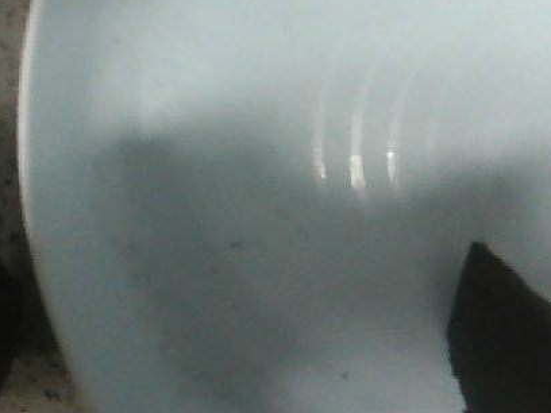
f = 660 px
the point at [319, 61] camera range - 4.7 inches.
sensor-to-point at [228, 405] distance - 5.0 inches.
lens-to-point at [29, 181] distance - 4.3 inches.
Euclidean distance the point at [228, 405] to the point at [29, 181] - 2.2 inches.
measured depth of the point at [417, 99] - 4.8 inches.
